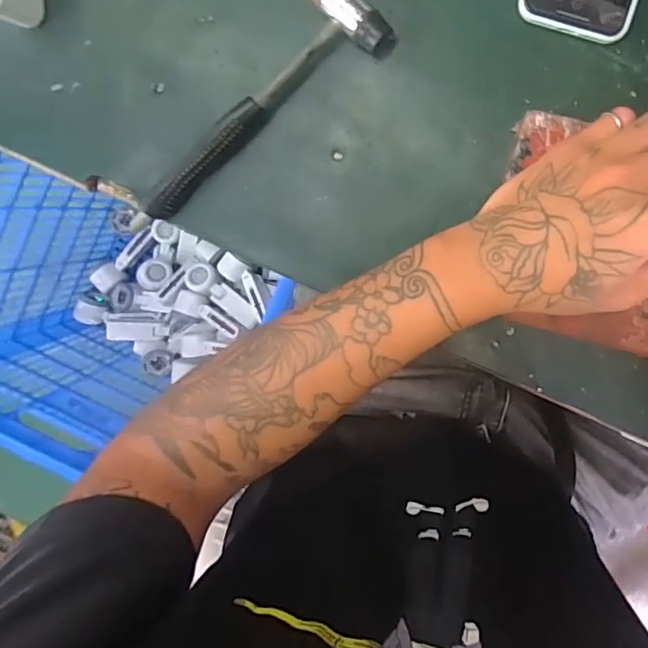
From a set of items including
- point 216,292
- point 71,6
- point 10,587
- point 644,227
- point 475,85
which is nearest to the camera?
point 644,227

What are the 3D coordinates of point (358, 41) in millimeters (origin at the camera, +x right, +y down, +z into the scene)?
(23, -185, 317)

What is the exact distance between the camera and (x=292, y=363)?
12.37 inches

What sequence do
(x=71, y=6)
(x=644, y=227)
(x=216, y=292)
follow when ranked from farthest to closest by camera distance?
(x=216, y=292) > (x=71, y=6) > (x=644, y=227)

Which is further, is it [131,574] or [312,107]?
[312,107]

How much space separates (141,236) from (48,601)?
3.099 feet

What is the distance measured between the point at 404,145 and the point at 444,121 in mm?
32

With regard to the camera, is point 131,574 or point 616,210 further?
point 131,574

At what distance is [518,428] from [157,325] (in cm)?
83.1

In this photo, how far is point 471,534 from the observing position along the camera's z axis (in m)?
0.346

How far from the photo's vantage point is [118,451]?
33.9 cm

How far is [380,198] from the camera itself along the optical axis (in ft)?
1.169

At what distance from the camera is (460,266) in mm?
275

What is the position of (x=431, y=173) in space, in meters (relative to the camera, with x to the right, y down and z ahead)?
(0.076, -0.107, 0.347)

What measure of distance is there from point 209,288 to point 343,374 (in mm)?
787

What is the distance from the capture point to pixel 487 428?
50.1 cm

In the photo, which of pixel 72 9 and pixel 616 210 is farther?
pixel 72 9

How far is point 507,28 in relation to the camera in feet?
1.004

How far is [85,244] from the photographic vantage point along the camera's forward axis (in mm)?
1100

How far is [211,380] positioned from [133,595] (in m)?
0.107

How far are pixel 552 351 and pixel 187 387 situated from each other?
239 millimetres

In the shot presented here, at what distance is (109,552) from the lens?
11.52 inches

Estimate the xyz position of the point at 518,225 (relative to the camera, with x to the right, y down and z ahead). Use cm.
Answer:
(10.5, -5.3, 26.0)
